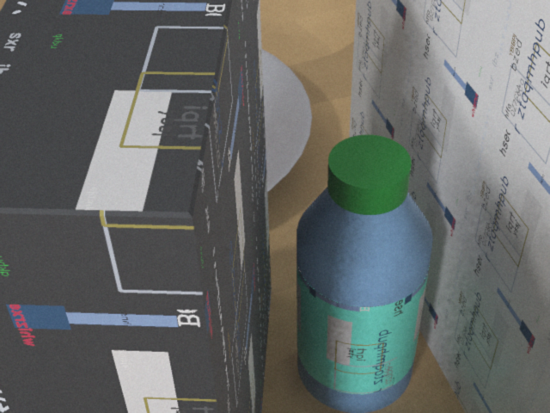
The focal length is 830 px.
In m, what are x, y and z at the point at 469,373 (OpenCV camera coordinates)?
(0.082, 0.071, 0.351)

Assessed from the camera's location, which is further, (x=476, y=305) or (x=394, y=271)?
(x=476, y=305)

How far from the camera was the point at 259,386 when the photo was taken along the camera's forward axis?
349 millimetres

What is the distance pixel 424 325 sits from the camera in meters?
0.390

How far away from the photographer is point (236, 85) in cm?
23.3

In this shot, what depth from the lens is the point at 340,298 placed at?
1.036 ft

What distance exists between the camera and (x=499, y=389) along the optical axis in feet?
1.065

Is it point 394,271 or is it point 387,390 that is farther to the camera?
point 387,390

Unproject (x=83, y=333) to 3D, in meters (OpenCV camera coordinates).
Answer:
(-0.043, 0.029, 0.187)

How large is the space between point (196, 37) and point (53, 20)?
38 mm

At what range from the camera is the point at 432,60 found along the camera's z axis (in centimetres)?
31.5

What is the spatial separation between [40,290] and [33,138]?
3.2cm

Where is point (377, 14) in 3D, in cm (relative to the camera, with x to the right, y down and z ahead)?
(4.4, -8.3, 35.9)

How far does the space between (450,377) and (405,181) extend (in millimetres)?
120

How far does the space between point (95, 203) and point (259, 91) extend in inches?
6.27

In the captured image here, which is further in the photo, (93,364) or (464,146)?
(464,146)

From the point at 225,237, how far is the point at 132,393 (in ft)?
0.148

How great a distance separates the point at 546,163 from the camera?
25.4 centimetres

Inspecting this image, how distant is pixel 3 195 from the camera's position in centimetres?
16.4

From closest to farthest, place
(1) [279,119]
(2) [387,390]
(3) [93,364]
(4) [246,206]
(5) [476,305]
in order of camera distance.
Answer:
(3) [93,364]
(4) [246,206]
(5) [476,305]
(2) [387,390]
(1) [279,119]

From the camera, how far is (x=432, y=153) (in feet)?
1.101

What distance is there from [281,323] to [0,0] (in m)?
0.380

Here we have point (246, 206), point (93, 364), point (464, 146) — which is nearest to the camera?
point (93, 364)
